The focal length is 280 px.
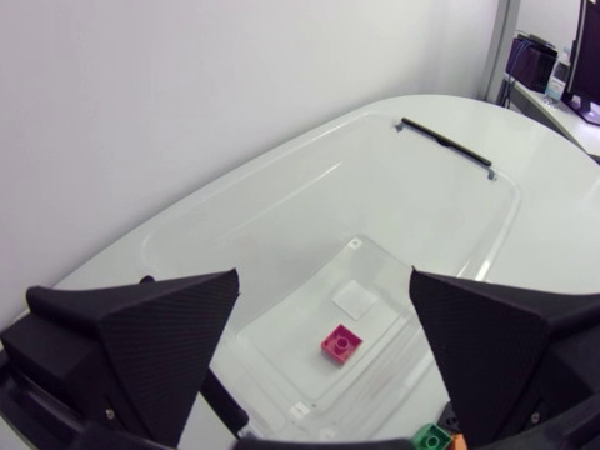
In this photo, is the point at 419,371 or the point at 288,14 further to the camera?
the point at 288,14

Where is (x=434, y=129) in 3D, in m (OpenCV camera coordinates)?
(0.319, -0.226, 0.595)

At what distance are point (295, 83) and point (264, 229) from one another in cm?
37.9

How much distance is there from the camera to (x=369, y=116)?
28.2cm

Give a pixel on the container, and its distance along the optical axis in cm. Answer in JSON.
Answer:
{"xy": [436, 188], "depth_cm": 27.5}

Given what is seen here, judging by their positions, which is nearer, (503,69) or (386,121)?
(386,121)

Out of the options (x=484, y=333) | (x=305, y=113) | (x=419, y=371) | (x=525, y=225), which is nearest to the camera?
(x=484, y=333)

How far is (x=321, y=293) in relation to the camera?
0.345 m

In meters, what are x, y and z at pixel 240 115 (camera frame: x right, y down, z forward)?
(-0.109, -0.194, 0.474)

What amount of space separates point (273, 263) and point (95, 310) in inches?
9.88

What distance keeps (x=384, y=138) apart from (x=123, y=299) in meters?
0.293

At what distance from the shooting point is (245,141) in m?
0.516

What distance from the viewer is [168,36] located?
12.05 inches

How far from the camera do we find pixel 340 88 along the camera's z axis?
60.1cm

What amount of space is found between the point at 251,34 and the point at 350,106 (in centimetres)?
34.6

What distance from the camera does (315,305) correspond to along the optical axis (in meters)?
0.334

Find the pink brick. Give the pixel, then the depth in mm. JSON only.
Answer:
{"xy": [340, 343], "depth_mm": 285}

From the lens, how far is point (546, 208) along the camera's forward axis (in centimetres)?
40.8

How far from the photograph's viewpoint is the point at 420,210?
1.009ft
